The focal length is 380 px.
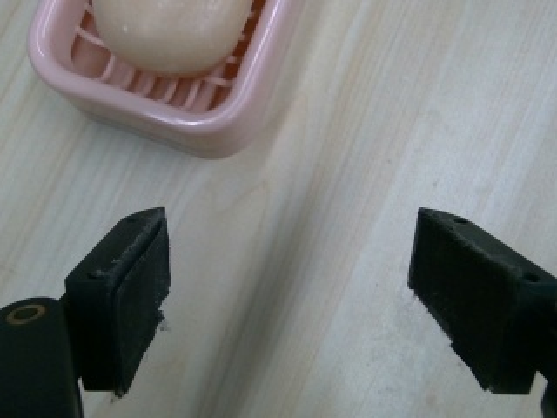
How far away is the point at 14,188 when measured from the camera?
156mm

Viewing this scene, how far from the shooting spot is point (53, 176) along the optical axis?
157 mm

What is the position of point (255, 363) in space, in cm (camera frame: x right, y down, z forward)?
(-1.0, 6.3, 15.4)

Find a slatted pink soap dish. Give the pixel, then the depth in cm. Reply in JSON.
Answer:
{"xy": [152, 89], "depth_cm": 14.4}

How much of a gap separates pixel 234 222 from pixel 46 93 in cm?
10.0

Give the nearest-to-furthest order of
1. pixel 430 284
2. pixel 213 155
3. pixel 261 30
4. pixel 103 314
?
pixel 103 314 → pixel 430 284 → pixel 261 30 → pixel 213 155

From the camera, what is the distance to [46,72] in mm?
128

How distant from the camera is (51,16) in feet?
0.428

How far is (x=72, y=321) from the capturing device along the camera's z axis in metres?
0.065

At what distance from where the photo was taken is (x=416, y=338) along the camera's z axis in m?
0.157

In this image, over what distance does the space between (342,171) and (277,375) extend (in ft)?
0.290

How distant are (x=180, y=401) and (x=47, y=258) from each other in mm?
82

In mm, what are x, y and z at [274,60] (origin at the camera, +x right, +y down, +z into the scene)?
(-2, -56, 142)

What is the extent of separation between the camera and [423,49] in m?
0.166

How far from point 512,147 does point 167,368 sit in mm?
171

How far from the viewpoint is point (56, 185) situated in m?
0.157

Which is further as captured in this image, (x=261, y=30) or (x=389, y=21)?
(x=389, y=21)

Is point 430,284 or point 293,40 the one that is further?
point 293,40
